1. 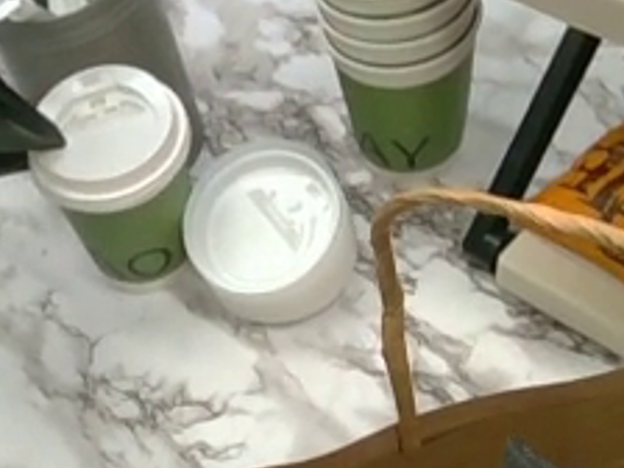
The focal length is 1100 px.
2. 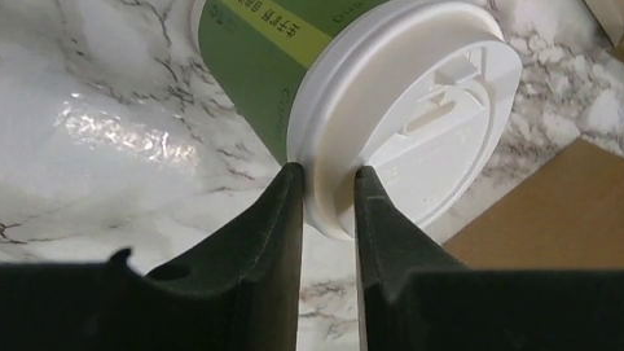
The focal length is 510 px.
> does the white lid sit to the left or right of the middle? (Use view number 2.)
right
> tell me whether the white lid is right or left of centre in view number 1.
left
